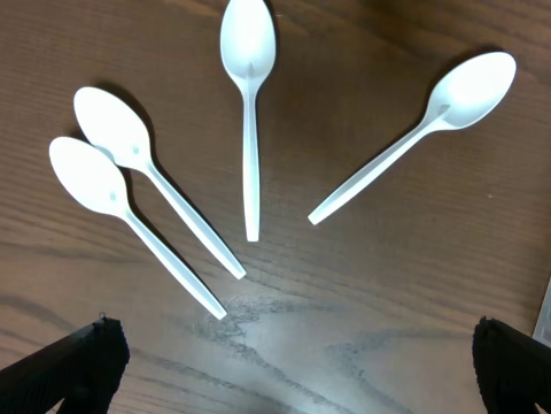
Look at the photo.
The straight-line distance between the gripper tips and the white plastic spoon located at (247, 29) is 218 mm.
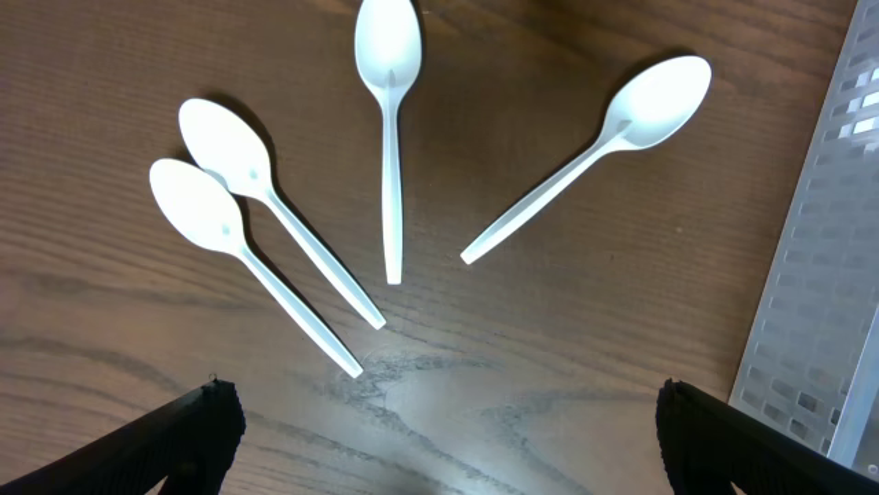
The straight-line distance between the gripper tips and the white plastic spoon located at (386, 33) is 218 mm.
